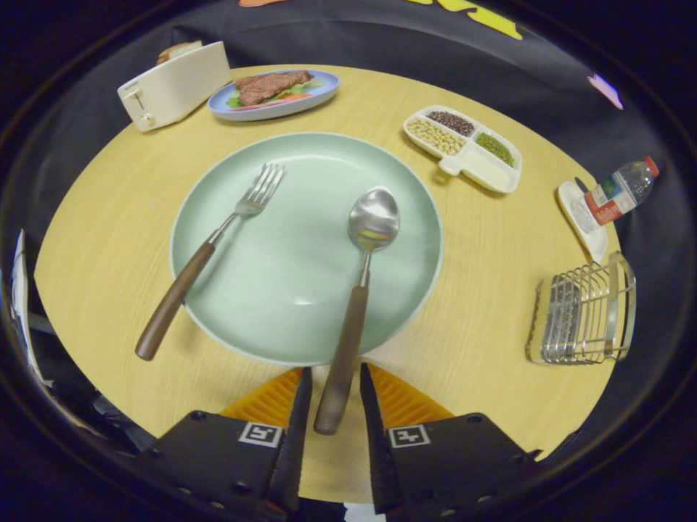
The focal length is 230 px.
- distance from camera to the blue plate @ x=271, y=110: 0.21 m
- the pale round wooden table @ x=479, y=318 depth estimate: 0.17 m
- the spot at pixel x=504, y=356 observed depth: 0.16 m
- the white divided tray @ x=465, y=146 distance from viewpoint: 0.23 m
